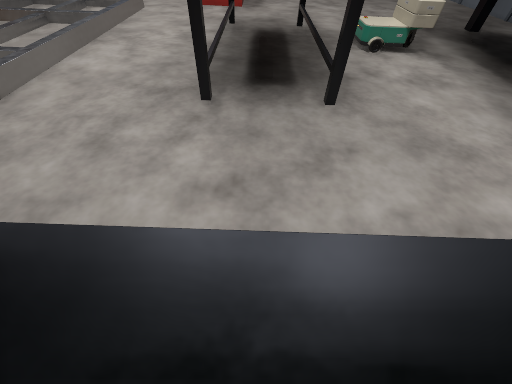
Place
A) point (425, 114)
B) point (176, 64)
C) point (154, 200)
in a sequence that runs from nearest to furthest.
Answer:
point (154, 200) < point (425, 114) < point (176, 64)

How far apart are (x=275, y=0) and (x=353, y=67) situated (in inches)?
115.42

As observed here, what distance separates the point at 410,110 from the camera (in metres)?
1.61

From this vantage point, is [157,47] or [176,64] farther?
[157,47]

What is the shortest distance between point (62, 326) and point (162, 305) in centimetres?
11.1

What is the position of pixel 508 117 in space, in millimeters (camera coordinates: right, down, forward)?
(1651, -487, 1585)

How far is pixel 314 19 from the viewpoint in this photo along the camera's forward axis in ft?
10.62

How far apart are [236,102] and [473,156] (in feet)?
4.55

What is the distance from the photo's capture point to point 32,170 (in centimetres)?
111.3

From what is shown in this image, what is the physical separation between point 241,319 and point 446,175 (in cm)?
131.3

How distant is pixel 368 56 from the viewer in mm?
2307

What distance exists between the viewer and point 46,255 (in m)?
0.34

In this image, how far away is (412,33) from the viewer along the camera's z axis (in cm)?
240.8

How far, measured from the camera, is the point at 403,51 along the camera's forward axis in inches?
96.05

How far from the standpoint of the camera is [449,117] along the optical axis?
1561mm

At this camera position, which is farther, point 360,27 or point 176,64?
point 360,27

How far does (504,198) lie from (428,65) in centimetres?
167.5

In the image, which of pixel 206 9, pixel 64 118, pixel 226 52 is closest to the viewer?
pixel 64 118

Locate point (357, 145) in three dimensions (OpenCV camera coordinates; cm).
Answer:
(55.4, -25.4, 132.3)

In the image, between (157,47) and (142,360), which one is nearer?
(142,360)

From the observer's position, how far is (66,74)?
1.83m

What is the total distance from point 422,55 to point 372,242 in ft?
9.35

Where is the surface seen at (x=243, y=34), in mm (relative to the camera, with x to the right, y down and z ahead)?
(-138, -1736, 2672)
